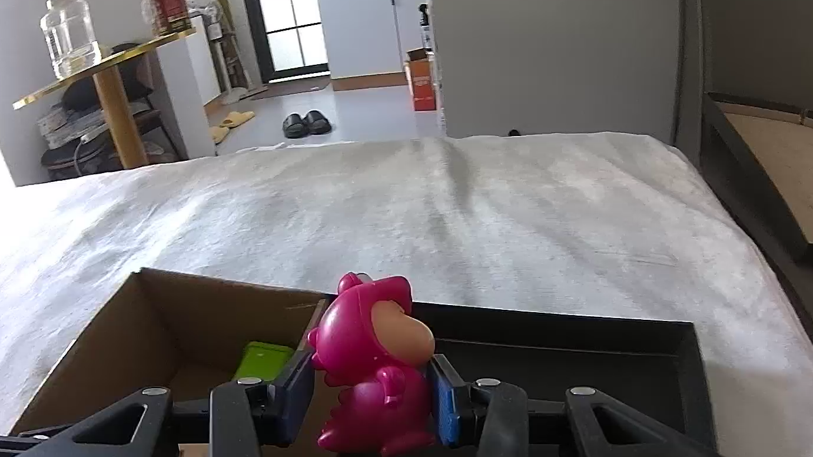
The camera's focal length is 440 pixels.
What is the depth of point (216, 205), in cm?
57.5
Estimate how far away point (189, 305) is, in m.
0.263
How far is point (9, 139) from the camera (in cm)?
118.2
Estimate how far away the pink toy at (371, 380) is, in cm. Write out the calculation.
Physical size: about 4.8 cm
Endpoints: (371, 280), (371, 450)
Apparent size = 450 - 280 = 170 px
Distance from the camera = focal length * physical size / apparent size = 440 * 4.8 / 170 = 12.4 cm
